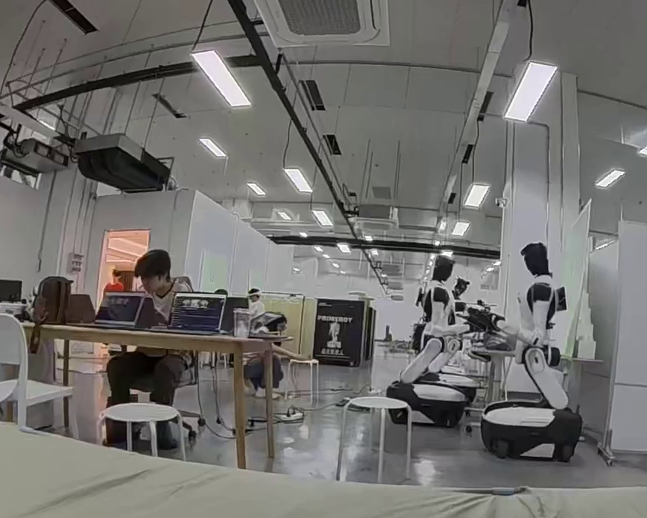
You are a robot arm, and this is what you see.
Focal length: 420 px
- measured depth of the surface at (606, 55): 185 inches
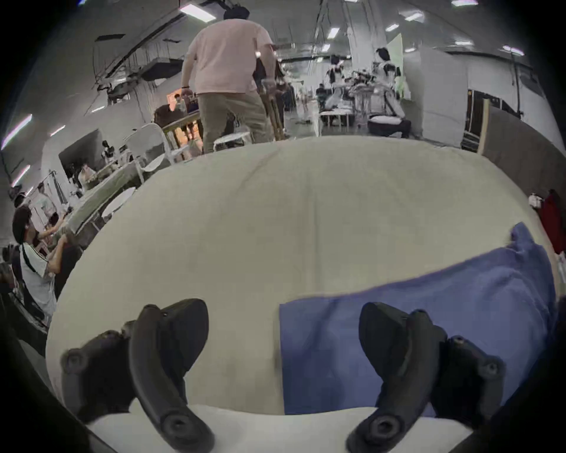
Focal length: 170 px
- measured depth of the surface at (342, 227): 9 inches
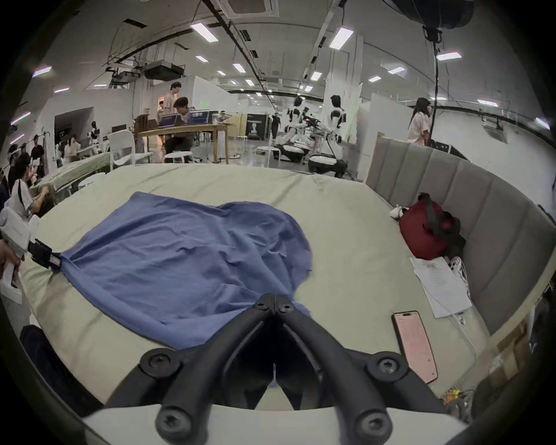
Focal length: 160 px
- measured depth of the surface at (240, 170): 35 inches
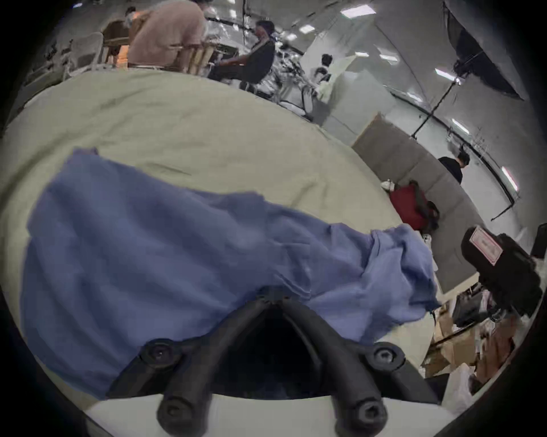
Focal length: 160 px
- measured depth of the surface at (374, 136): 34 inches
